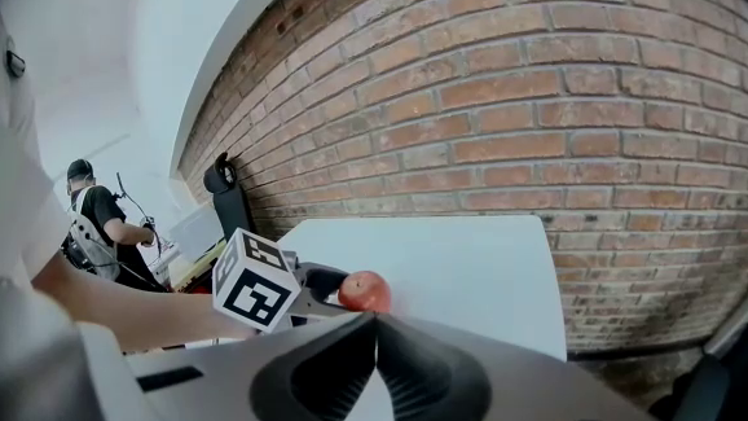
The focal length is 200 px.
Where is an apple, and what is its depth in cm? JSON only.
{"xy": [363, 293], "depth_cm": 25.9}
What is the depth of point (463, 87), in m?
0.319
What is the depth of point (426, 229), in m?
0.472
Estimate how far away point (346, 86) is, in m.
0.412
